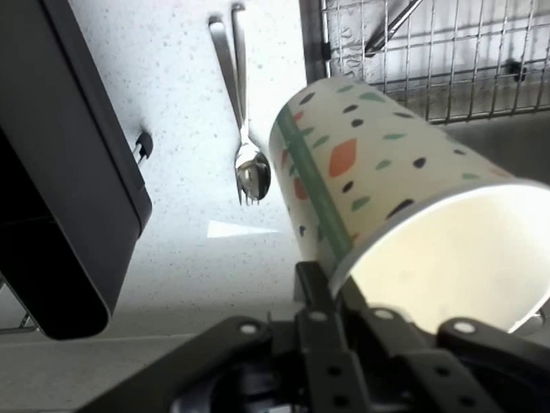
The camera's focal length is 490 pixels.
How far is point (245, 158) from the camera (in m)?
0.451
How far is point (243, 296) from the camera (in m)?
0.587
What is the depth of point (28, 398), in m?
0.608
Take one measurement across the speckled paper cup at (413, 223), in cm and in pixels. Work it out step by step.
Physical span: about 12.4 cm
Endpoints: (269, 142), (548, 299)
Span in the image = sqrt((548 - 269)^2 + (299 - 142)^2) = 320 px
